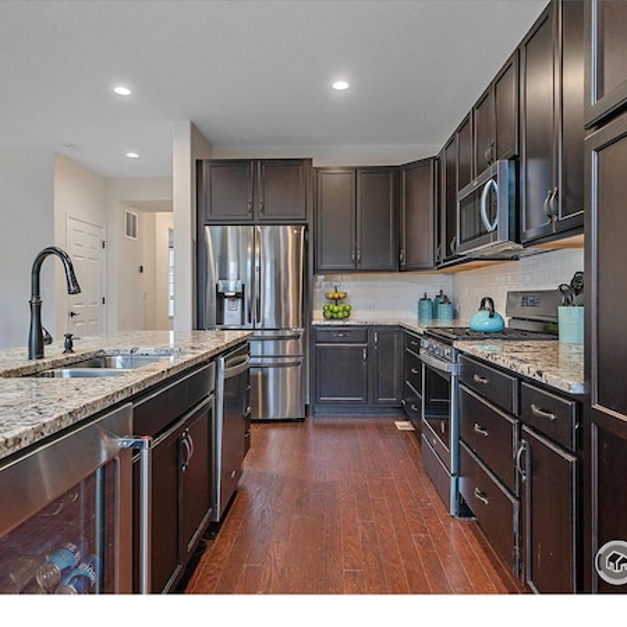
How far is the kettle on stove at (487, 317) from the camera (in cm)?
282.8
